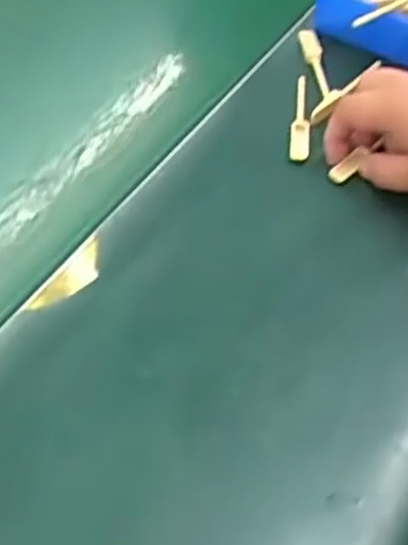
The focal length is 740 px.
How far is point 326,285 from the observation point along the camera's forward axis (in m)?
0.510

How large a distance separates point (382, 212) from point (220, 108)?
16.0cm

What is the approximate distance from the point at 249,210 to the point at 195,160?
5.5 cm

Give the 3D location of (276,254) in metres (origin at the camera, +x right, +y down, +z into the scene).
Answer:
(0.051, -0.012, 0.523)

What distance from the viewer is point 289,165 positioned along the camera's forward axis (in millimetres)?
550

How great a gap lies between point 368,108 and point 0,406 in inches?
11.98

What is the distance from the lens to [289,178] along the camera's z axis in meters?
0.547

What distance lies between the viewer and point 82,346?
473 mm

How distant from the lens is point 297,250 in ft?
1.720

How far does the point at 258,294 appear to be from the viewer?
0.508 metres

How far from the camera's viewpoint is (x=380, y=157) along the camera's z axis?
52.0 centimetres

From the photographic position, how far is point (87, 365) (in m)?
0.469

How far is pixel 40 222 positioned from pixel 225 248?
5.12 inches

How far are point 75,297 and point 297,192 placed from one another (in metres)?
0.176

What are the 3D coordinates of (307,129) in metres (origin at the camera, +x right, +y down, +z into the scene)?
(0.078, -0.104, 0.566)

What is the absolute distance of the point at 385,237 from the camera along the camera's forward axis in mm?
514

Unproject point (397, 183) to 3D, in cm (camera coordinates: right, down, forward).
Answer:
(13.3, -6.0, 50.8)

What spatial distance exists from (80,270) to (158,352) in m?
0.078
